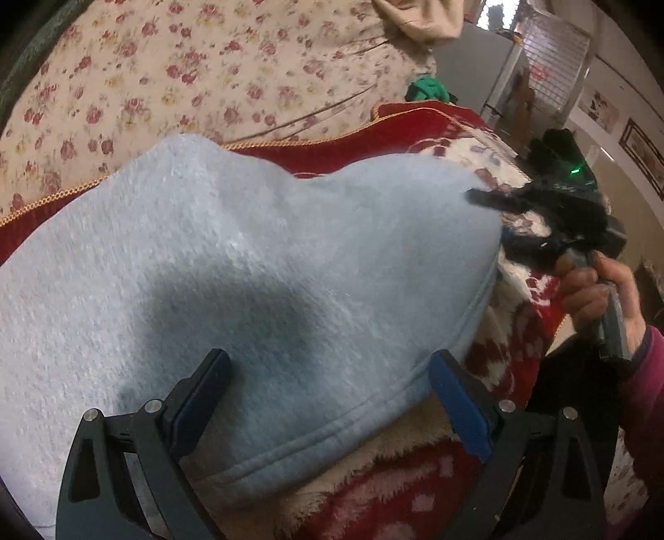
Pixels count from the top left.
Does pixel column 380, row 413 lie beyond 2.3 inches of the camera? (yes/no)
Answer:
yes
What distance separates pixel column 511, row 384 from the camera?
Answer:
Looks like 6.8 inches.
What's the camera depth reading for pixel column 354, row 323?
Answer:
It's 5.0 inches away.
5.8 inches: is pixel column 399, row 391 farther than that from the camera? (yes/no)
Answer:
no
